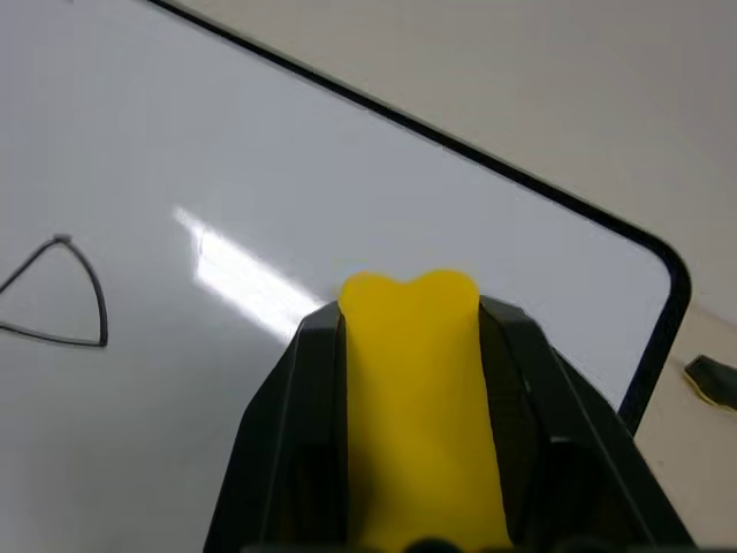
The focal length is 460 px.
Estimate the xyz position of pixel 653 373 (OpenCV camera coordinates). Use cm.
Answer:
(7.1, 2.4, 10.9)

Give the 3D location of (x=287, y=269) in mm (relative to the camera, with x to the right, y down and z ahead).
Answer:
(-21, -2, 124)

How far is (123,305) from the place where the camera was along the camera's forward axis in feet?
0.405

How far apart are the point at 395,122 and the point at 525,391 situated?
0.099 m

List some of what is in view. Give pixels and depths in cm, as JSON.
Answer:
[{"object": "eraser", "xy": [417, 403], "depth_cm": 8.7}]

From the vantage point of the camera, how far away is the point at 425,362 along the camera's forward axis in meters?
0.091

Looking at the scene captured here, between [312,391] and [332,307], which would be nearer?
[312,391]

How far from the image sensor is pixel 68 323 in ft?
0.402

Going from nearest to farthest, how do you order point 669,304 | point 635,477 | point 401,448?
point 635,477 < point 401,448 < point 669,304

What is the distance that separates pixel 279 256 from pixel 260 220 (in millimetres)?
12

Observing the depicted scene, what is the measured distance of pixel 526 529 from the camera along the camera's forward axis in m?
0.067

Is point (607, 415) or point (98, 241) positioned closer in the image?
point (607, 415)

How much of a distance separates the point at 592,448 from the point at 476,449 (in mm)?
26

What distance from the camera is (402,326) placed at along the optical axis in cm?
9.4

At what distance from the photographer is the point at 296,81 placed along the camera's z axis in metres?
0.146

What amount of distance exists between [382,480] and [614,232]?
0.092 meters

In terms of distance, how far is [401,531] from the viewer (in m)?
0.076

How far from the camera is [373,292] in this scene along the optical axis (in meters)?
0.098
